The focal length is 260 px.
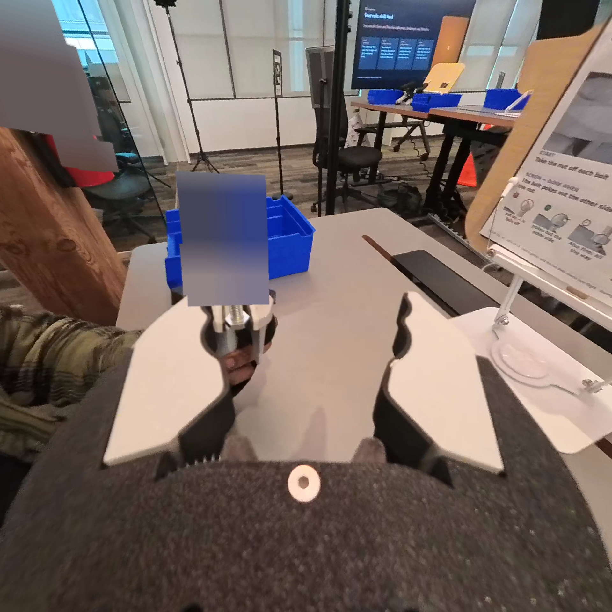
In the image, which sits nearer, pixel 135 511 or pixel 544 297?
pixel 135 511

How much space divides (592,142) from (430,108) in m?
2.230

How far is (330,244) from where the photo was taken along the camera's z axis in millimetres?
676

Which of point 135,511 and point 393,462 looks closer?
point 135,511

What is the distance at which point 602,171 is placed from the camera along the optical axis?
252mm

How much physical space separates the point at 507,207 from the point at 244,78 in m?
5.217

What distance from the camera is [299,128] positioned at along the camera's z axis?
4.739 meters

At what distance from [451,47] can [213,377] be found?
545.0 centimetres

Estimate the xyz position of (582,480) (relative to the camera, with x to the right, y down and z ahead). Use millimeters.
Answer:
(308, 194, 286)

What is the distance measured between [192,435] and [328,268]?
0.546 meters

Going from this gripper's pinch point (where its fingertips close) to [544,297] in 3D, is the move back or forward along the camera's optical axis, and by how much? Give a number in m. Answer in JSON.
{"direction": "forward", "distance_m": 1.467}

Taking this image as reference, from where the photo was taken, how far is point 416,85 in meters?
2.370

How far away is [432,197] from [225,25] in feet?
12.797

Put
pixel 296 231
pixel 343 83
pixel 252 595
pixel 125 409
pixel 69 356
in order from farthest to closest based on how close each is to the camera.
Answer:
pixel 343 83 > pixel 296 231 > pixel 69 356 > pixel 125 409 > pixel 252 595

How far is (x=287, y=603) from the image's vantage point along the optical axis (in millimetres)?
36

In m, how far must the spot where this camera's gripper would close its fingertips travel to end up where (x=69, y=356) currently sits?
0.353

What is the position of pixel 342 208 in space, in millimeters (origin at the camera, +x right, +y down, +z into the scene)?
(381, -1015, 2684)

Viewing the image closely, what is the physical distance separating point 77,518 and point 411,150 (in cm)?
593.6

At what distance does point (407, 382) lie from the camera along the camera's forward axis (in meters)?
0.075

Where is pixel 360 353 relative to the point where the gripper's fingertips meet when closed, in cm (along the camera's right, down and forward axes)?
(8.8, 8.6, 27.1)

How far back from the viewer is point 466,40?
475.4 centimetres

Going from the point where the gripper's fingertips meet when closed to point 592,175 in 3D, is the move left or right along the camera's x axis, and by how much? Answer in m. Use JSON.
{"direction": "right", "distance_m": 0.289}

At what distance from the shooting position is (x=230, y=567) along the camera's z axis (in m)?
0.039

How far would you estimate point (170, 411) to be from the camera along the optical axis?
0.215 feet

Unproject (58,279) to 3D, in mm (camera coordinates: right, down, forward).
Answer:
(-637, -68, 661)

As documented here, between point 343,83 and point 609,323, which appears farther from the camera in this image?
point 343,83

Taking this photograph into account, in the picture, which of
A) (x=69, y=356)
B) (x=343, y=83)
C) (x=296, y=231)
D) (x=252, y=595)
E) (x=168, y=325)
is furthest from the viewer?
(x=343, y=83)
